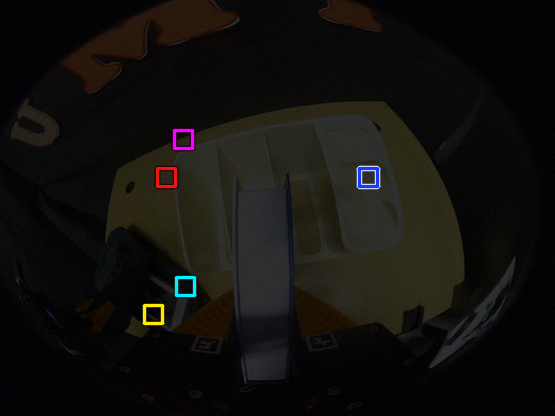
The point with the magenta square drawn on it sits 525 mm from the camera.
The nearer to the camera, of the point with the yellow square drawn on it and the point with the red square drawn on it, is the point with the yellow square drawn on it.
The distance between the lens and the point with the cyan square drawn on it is 361 mm.
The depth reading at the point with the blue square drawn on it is 237 mm.
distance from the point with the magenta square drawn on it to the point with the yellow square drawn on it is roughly 617 mm
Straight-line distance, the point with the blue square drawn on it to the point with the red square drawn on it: 533 mm.
